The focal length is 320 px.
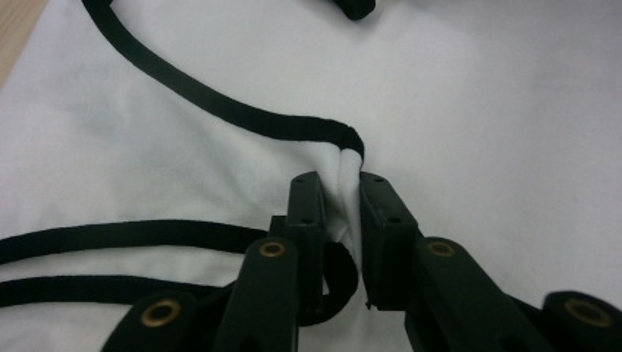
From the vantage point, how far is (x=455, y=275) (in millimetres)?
61

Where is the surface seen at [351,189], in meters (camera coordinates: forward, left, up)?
(0.094, -0.012, -0.004)

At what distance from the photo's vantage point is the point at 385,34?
0.140 metres

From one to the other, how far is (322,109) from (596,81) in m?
0.112

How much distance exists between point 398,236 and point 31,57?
0.576 ft

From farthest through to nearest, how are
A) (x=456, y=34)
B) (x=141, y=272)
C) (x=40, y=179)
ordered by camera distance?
(x=456, y=34) → (x=40, y=179) → (x=141, y=272)

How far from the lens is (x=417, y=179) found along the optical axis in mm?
118

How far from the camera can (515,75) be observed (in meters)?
0.131

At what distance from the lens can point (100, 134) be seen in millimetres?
116

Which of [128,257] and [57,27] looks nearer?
[128,257]

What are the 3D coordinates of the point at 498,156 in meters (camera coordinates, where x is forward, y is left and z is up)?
(0.120, -0.071, 0.008)

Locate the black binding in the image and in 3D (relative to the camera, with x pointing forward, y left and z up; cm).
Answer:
(242,116), at (11.4, 2.4, 2.1)

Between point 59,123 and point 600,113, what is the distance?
208 mm

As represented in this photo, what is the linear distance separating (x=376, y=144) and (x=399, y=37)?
0.174 feet

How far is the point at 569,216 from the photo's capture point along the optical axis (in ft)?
0.366

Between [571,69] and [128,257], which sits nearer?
[128,257]

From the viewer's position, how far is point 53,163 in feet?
0.367

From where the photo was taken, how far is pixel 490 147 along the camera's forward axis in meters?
0.121
